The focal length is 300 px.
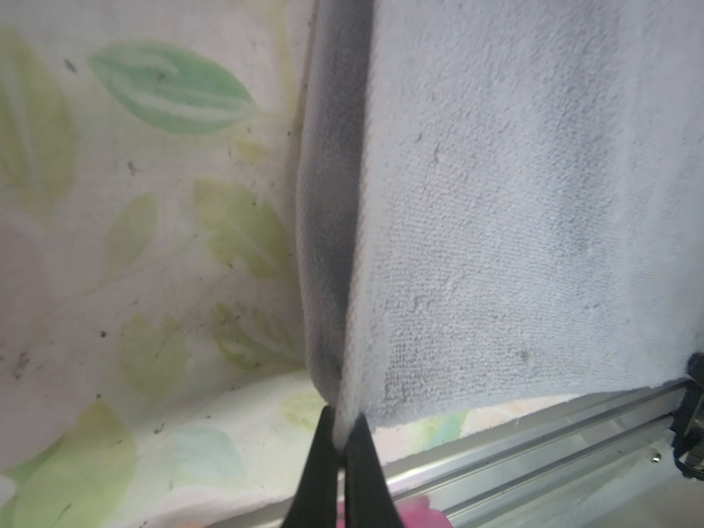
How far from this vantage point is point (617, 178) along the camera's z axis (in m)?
0.121

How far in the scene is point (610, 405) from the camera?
22.8cm

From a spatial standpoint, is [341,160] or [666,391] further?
[666,391]

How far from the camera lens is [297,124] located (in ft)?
0.293

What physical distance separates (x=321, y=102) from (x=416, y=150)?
32 millimetres

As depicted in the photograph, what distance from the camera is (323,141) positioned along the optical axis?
0.092 metres

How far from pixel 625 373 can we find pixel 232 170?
9.25 inches

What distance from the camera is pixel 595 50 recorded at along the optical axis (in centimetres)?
10.2

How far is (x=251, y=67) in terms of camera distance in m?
0.080

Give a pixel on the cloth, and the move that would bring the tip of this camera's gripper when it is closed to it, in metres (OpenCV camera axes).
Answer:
[525, 206], offset (0.067, -0.068, 0.014)

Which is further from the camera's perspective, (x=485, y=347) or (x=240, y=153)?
(x=485, y=347)

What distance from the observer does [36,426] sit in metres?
0.088

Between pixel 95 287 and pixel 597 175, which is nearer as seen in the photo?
pixel 95 287

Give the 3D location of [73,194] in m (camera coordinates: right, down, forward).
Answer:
(-0.073, -0.017, 0.074)

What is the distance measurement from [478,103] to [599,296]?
10.8cm

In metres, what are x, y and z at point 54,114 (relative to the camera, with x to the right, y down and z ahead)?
(-0.072, -0.034, 0.068)

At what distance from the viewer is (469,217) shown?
0.338 feet

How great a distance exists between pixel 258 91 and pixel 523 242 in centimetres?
10.4
